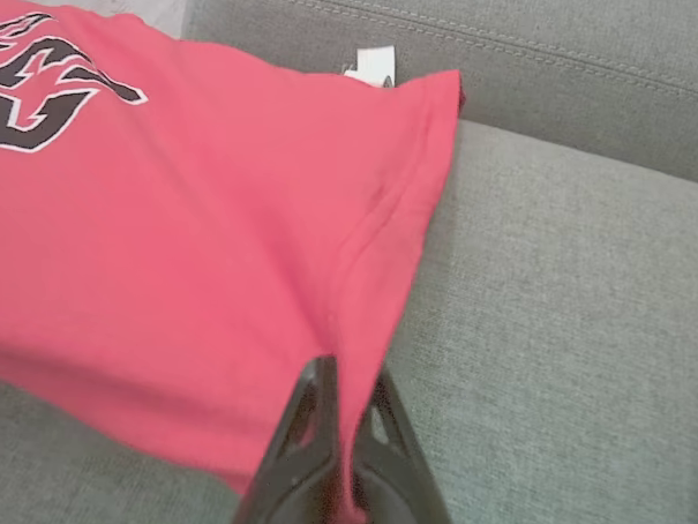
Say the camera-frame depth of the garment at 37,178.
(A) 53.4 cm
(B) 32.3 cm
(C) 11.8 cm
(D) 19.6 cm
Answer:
D
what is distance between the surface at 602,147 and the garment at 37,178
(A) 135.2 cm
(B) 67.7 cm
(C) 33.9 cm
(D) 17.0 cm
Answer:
C
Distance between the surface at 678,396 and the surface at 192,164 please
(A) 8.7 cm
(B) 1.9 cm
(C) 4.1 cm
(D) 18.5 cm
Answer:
D
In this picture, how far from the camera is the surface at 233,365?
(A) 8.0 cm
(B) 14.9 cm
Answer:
B
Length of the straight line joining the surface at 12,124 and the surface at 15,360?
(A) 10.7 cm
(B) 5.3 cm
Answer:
A
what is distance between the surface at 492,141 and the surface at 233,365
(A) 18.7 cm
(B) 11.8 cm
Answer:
A
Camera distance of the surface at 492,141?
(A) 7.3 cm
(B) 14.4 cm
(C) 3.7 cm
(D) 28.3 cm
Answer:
D
